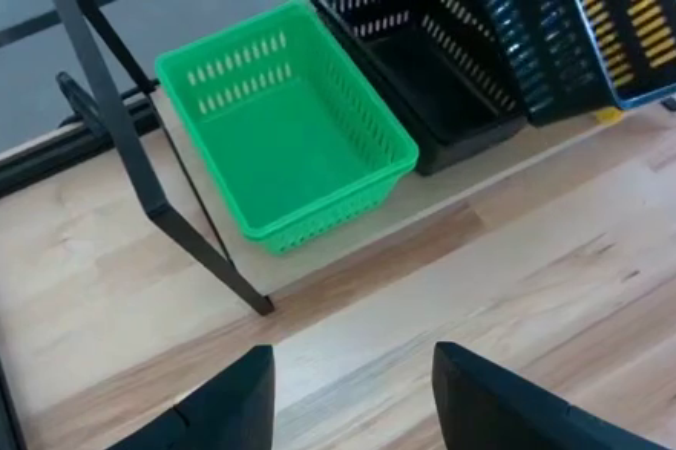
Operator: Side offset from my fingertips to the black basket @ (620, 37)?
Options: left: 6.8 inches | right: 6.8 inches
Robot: right: 6.8 inches
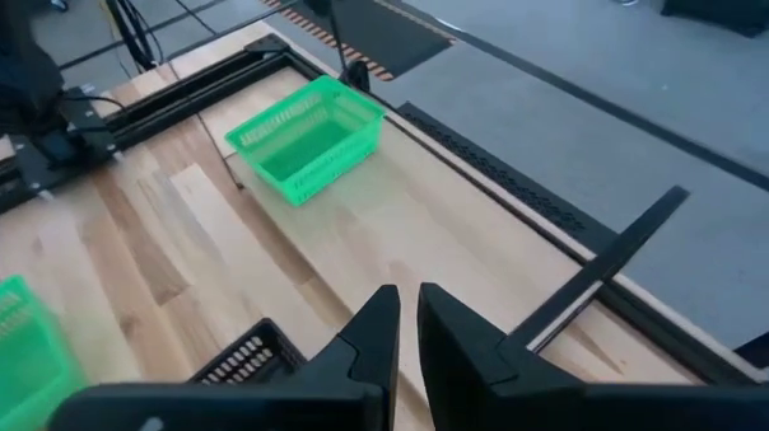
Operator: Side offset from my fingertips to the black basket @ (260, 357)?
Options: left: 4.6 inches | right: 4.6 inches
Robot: left: 4.6 inches
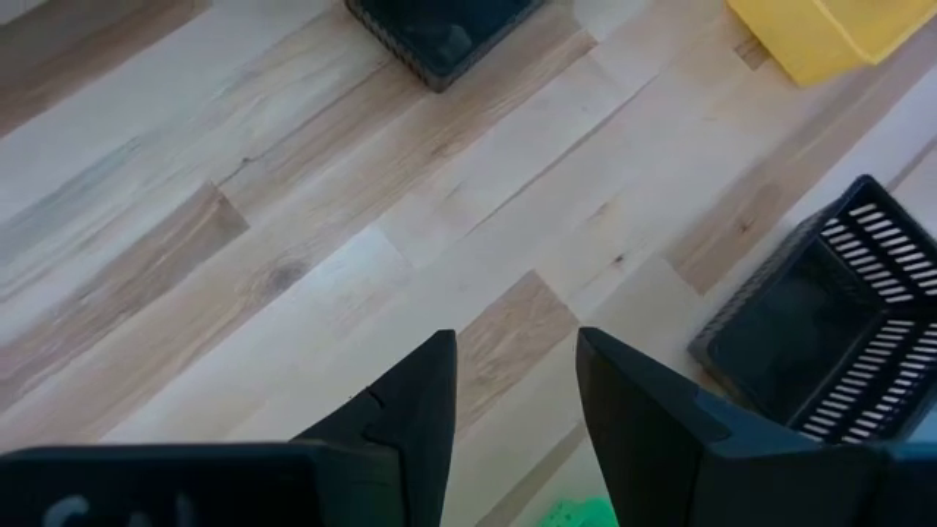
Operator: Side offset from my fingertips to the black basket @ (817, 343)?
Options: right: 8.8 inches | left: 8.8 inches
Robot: right: 8.8 inches
